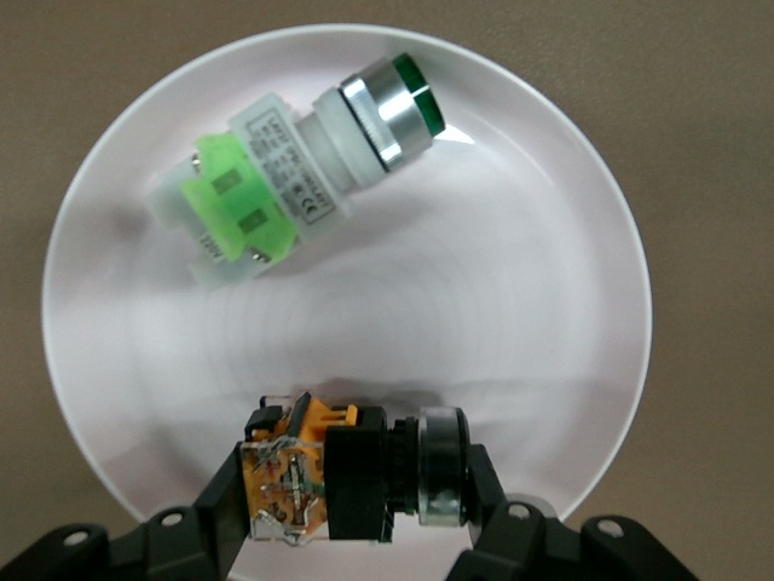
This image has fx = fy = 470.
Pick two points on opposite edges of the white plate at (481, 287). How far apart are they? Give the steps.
Actual span ≈ 17.5 cm
Opposite edges: (45, 272), (646, 269)
Span in pixels = √((646 - 45)² + (272 - 269)²) = 601 px
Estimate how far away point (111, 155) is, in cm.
12.9
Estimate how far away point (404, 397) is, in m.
0.167
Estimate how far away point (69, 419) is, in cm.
14.6
